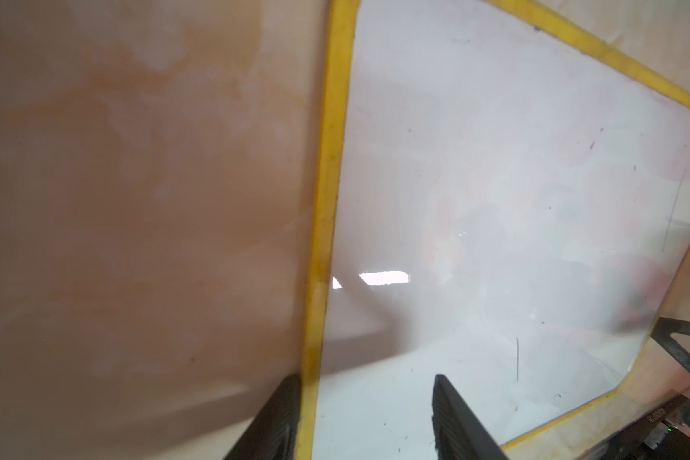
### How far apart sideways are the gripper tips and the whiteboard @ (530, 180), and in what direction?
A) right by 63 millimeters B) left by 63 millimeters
A

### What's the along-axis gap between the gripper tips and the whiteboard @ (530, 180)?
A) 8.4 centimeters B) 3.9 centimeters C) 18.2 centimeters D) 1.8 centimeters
B

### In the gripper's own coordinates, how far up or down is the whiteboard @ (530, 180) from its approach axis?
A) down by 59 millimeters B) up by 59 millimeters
B

